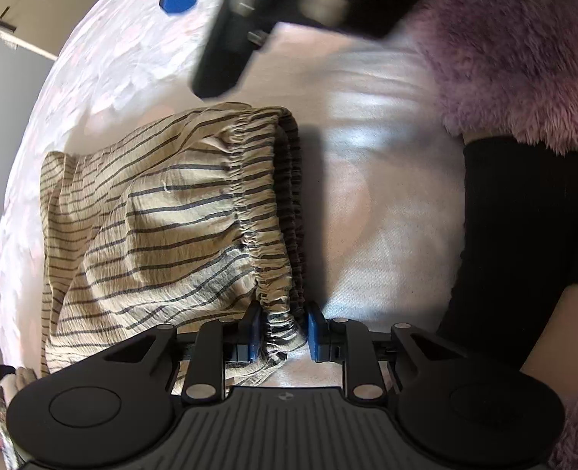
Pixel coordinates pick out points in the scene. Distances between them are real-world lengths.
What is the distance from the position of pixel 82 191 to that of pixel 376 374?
0.981 ft

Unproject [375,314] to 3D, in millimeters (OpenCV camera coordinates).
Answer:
(46, 42, 144)

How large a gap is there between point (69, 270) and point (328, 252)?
0.260 metres

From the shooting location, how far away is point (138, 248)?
0.443 ft

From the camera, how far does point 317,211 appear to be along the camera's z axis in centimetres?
16.2

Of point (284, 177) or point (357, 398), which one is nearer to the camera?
point (357, 398)

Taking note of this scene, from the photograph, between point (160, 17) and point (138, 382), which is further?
point (160, 17)

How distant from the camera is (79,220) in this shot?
9.38 inches

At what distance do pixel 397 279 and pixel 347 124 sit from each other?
93 millimetres

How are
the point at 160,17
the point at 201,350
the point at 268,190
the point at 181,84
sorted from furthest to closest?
the point at 160,17 > the point at 181,84 > the point at 268,190 > the point at 201,350

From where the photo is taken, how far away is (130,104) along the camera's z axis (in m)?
0.250

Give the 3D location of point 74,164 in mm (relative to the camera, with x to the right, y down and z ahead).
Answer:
(-254, -86, 260)

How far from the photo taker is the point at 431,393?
0.173 feet

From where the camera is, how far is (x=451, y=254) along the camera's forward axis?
13.1cm

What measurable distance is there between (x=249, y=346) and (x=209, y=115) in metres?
0.126

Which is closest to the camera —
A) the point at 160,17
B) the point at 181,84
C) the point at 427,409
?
the point at 427,409

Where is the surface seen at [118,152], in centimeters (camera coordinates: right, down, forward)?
(-14.4, -7.1, 20.3)

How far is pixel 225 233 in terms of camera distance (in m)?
0.133

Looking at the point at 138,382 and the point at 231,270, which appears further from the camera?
the point at 231,270

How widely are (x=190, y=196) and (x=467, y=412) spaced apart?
0.137 metres

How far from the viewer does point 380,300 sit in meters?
0.143

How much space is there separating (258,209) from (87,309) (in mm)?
142

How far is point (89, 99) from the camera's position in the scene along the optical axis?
0.320m
